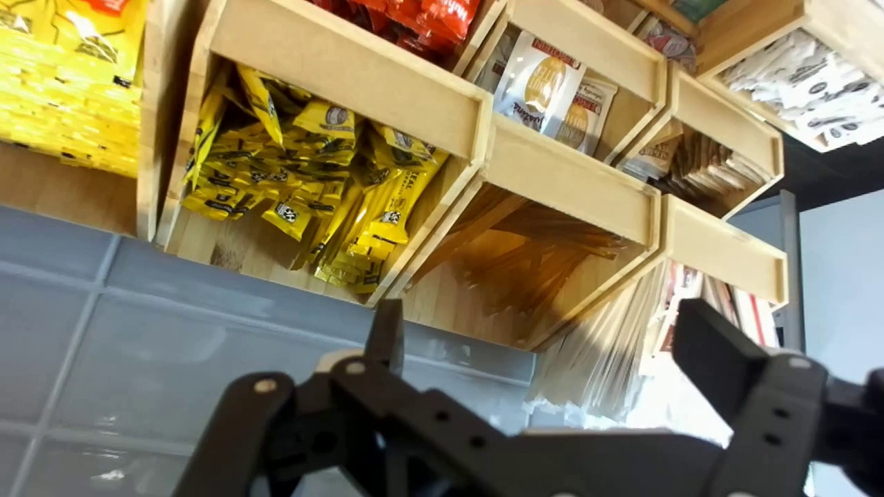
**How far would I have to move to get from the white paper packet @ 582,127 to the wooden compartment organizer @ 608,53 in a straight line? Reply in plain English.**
I'd say 7.2 cm.

